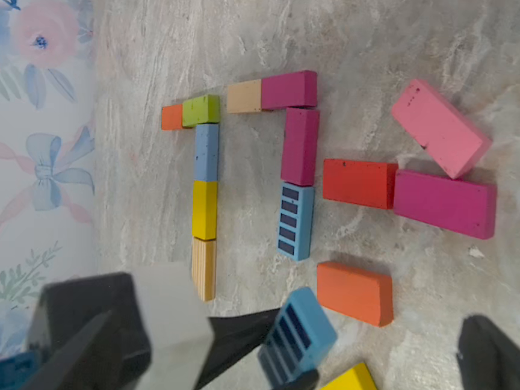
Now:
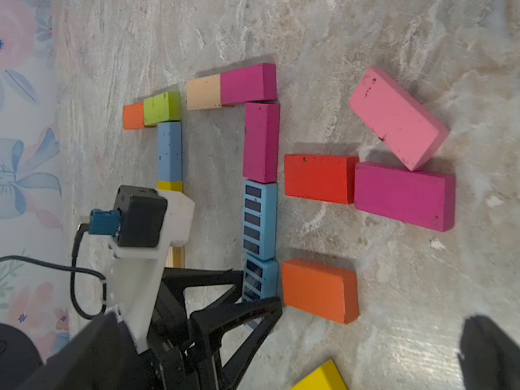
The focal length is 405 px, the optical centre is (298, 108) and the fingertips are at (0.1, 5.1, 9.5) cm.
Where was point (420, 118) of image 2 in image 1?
[463, 128]
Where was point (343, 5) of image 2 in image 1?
[388, 17]
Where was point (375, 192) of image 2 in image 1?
[415, 199]
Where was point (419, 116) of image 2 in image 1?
[463, 126]
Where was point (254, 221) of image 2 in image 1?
[290, 222]
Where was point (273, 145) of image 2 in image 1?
[312, 150]
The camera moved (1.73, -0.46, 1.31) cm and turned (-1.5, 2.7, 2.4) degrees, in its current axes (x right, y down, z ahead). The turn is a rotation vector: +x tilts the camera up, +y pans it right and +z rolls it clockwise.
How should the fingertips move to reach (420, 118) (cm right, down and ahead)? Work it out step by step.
Same point in image 1: (463, 128)
Lens distortion: small
With the camera's turn undone = (463, 128) rotated by (1.5, -2.7, -2.4) degrees = (441, 111)
Disparity in x = 441 − 420 = 21 px
Pixels from centre = 441 − 298 = 143 px
Depth = (focal length × move right − pixels from centre × move ahead) / disparity = (405 × 1.73 − 143 × 1.31) / 21 = (700.65 − 187.33) / 21 = 513.32 / 21 = 24.4 cm
Right of the camera = (x − centre x) × depth / focal length = (420 − 298) × 24.4 / 405 = 7.4 cm
Down from the camera = (y − centre y) × depth / focal length = (118 − 108) × 24.4 / 405 = 0.6 cm
From the fingertips = (right, down, depth) − fingertips = (7.4, 0.6, 24.4) − (0.1, 5.1, 9.5) = (7.3, -4.5, 14.9) cm
Is that point where the fingertips would close? no
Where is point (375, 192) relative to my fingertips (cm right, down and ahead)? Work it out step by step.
Same point in image 1: (415, 199)
Lens distortion: small
With the camera's turn undone = (415, 199) rotated by (1.5, -2.7, -2.4) degrees = (397, 182)
Disparity in x = 397 − 375 = 22 px
Pixels from centre = 397 − 298 = 99 px
Depth = (focal length × move right − pixels from centre × move ahead) / disparity = (405 × 1.73 − 99 × 1.31) / 22 = (700.65 − 129.69) / 22 = 570.96 / 22 = 26.0 cm
Right of the camera ≈ 5.0 cm
Down from the camera ≈ 5.1 cm
From the fingertips = (right, down, depth) − fingertips = (5.0, 5.1, 26.0) − (0.1, 5.1, 9.5) = (4.9, 0.0, 16.5) cm
Is that point where the fingertips would close? no
